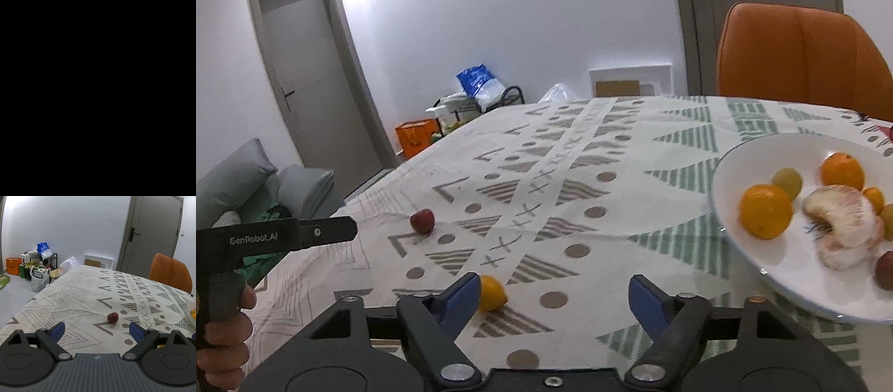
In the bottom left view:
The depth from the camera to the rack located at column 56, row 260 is 1.762m.
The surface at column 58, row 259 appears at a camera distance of 1.777m.
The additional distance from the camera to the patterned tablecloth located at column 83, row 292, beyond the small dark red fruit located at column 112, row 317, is 0.090m.
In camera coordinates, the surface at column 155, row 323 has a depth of 0.262m.
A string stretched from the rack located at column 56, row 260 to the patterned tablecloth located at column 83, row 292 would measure 1.683m.
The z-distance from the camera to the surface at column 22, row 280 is 1.737m.
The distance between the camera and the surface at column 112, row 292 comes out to 0.351m.
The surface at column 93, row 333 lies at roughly 0.205m from the camera.
